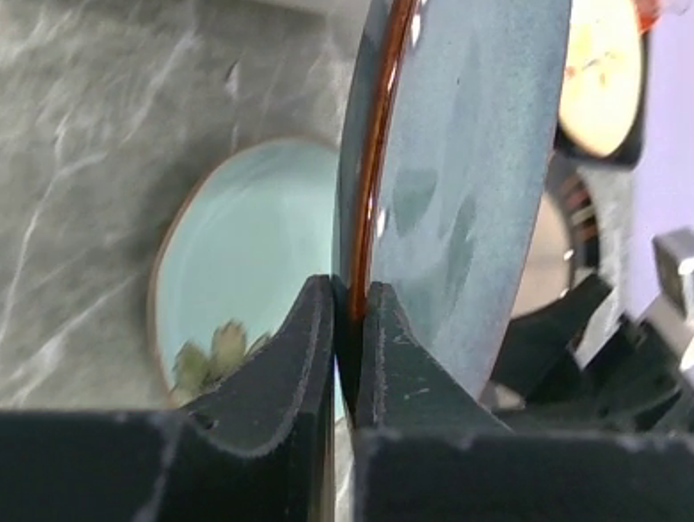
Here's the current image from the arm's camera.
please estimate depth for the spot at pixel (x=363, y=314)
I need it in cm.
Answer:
Estimated at 12.2 cm.
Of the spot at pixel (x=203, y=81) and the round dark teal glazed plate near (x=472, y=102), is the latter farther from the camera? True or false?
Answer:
false
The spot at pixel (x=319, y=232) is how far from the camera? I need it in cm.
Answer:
Estimated at 46.5 cm.
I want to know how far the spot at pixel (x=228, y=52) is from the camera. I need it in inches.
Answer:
17.1 in from the camera.
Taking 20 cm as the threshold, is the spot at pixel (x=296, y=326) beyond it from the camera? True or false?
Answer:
false
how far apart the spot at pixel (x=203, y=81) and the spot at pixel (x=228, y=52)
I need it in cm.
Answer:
Roughly 2.6 cm.
